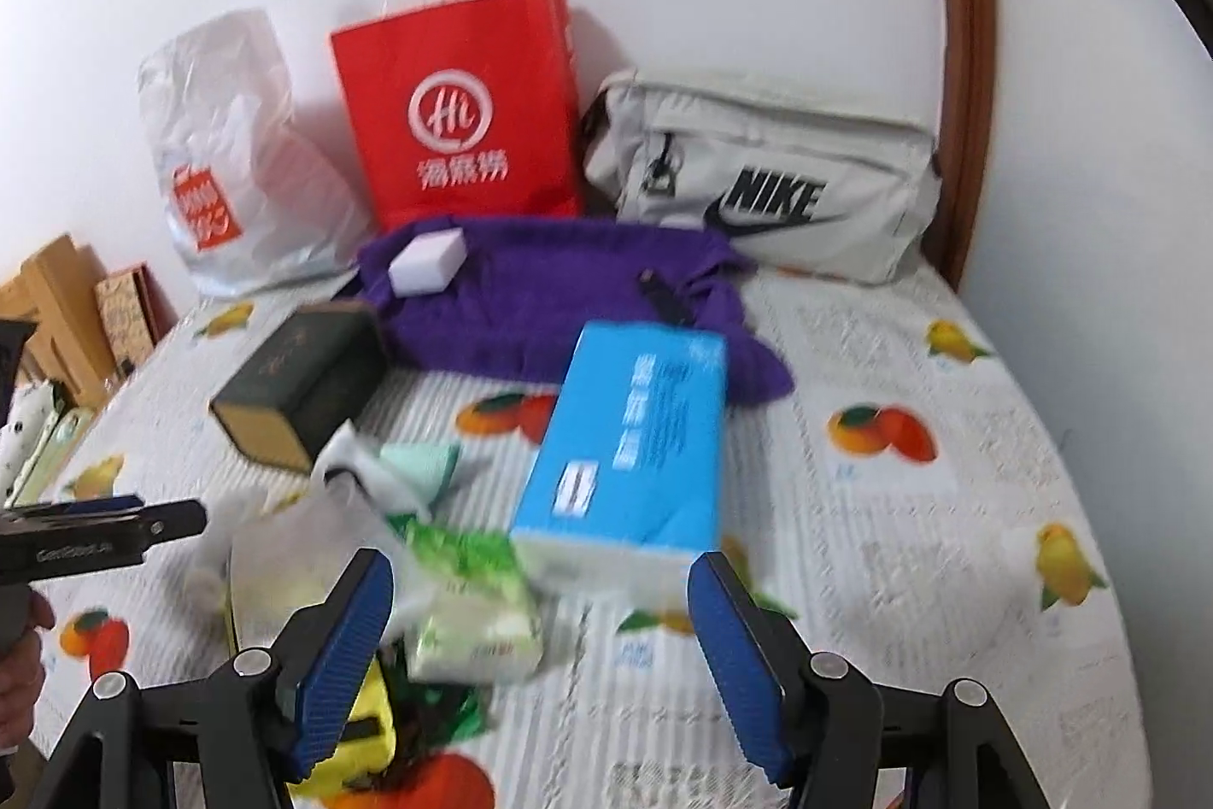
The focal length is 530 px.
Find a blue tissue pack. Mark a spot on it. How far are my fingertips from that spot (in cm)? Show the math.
Where the fingertips would meet: at (545, 567), depth ~ 12.9 cm
Blue tissue pack: at (617, 510), depth ~ 21.5 cm
Forward = object depth - fingertip depth = 21.5 - 12.9 = 8.6 cm
Right of the fingertips ~ 3.1 cm
Down from the fingertips ~ 0.0 cm
Distance = sqrt(forward**2 + right**2 + down**2) = sqrt(8.6**2 + 3.1**2 + 0.0**2) = 9.1 cm
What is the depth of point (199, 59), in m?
0.337
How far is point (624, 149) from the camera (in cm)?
46.2
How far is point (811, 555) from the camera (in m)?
0.245
